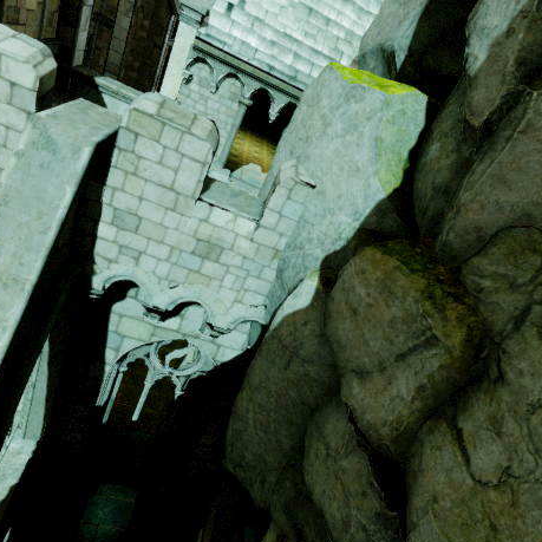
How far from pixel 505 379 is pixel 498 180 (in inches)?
85.7

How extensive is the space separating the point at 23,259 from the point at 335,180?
14.6 ft

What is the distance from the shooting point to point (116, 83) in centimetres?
1098

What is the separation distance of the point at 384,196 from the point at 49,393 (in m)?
9.05

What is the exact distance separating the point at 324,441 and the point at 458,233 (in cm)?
321

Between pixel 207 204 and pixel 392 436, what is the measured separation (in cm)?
438

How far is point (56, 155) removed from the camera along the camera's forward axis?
518cm

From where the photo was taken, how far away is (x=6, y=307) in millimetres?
5035

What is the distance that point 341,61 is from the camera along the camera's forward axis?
454 inches

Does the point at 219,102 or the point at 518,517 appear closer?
the point at 518,517

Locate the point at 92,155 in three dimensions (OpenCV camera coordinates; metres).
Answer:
(-2.49, -1.64, 5.36)

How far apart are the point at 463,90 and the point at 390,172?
143cm

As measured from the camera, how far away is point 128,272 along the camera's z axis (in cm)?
679

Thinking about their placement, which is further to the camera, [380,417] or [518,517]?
[380,417]

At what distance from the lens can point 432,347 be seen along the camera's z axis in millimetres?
4250

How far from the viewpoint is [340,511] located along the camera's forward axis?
14.5 ft

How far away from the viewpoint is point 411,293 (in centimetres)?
447

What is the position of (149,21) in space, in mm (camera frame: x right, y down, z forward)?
(-6031, -12450, 18602)

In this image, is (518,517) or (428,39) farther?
(428,39)

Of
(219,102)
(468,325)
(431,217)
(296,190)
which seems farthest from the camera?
(219,102)

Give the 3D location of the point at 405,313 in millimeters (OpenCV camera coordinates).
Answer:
(1621, 503, 4486)

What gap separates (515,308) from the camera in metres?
3.87

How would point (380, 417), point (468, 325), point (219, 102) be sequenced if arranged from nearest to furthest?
1. point (468, 325)
2. point (380, 417)
3. point (219, 102)
